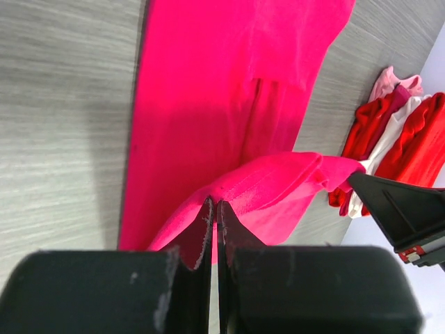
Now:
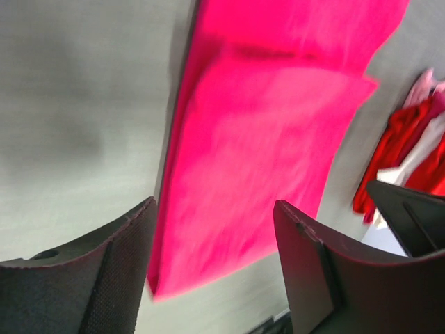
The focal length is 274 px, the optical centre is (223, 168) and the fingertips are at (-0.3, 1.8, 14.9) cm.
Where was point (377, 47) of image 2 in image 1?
[329, 44]
